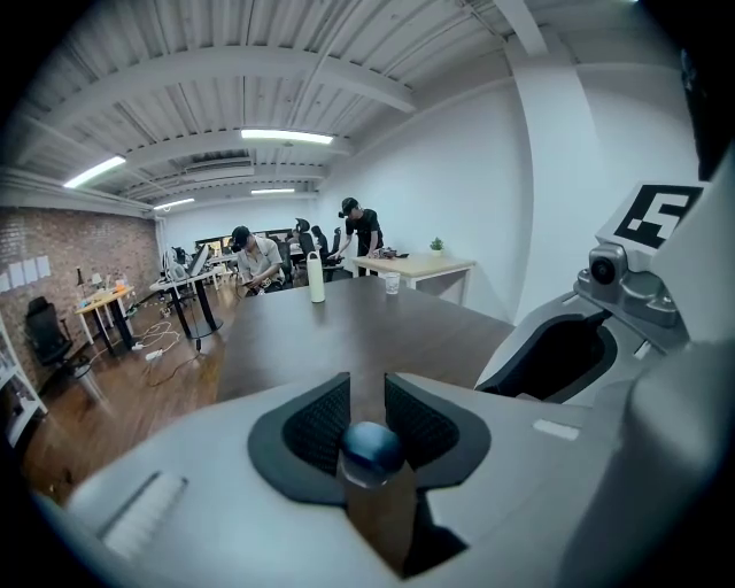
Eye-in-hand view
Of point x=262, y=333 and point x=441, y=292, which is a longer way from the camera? Point x=441, y=292.
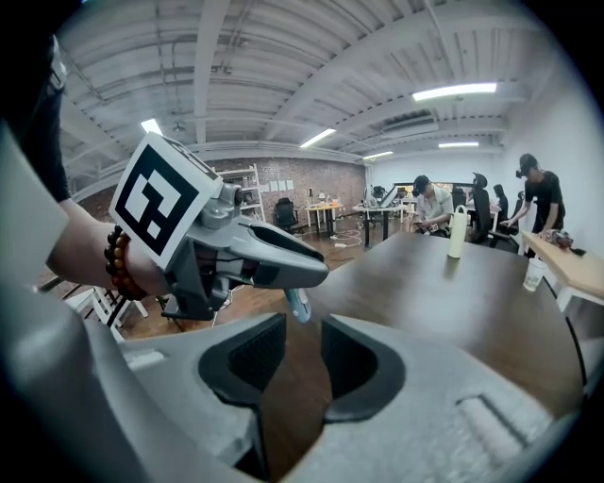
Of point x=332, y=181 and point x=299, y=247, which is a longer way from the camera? Point x=332, y=181.
